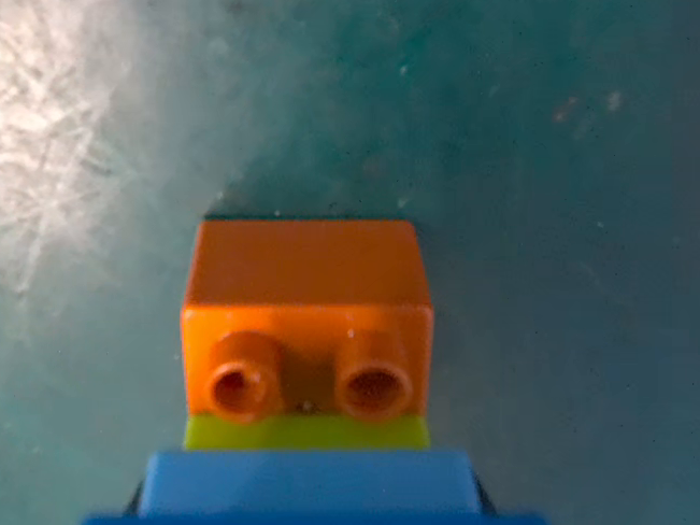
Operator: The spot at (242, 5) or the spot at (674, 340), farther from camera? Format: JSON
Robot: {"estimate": "spot at (674, 340)"}
